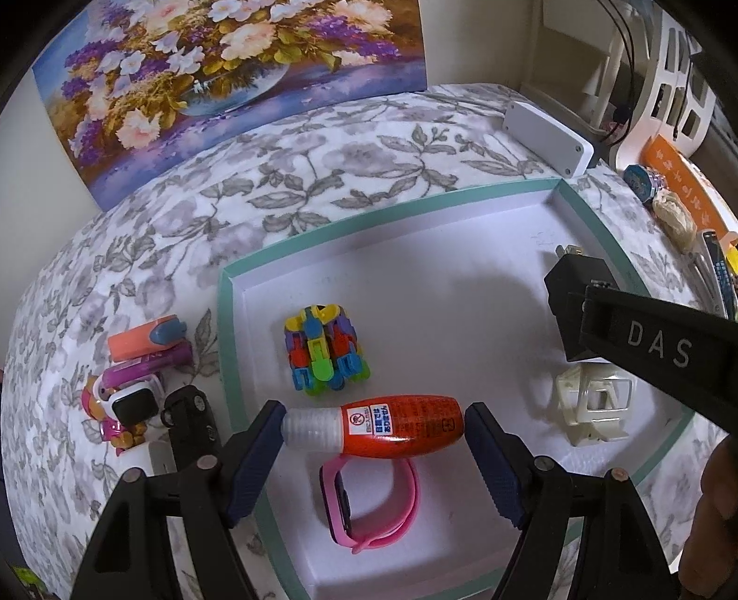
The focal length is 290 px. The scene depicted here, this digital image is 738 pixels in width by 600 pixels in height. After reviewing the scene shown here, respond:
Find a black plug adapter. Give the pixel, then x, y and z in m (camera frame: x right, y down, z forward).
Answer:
(577, 305), at (0.094, 0.000, 0.106)

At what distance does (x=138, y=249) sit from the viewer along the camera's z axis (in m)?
0.24

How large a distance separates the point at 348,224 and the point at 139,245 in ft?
0.83

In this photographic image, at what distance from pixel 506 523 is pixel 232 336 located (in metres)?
0.20

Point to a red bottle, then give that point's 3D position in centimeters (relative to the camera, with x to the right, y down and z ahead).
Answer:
(400, 429), at (1.1, 4.7, 9.6)

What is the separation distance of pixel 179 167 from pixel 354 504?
46.5cm

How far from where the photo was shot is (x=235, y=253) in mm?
221

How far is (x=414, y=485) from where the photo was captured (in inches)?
4.82

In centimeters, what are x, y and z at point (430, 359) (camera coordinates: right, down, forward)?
(3.6, 3.5, 16.3)

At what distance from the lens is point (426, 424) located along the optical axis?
9.8 centimetres

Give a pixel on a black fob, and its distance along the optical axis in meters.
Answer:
[187, 413], 0.136 meters

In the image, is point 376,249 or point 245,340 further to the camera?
point 376,249

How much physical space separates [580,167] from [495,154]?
3.85 inches

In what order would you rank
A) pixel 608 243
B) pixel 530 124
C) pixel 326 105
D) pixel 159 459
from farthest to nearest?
pixel 326 105, pixel 530 124, pixel 608 243, pixel 159 459

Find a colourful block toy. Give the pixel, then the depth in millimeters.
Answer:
[325, 357], 133 millimeters

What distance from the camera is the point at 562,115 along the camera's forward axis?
0.35 m

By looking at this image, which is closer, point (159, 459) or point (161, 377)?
point (159, 459)

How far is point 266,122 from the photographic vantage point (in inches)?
13.51

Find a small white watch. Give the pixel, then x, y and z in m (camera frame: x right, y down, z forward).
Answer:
(133, 407), at (-0.167, 0.070, 0.141)

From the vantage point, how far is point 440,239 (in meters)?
0.20

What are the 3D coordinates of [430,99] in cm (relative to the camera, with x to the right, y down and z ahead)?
(8.7, -29.6, 33.9)

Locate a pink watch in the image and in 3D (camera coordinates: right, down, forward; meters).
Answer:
(367, 504), at (-0.001, 0.109, 0.126)

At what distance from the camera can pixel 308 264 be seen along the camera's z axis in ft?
0.66
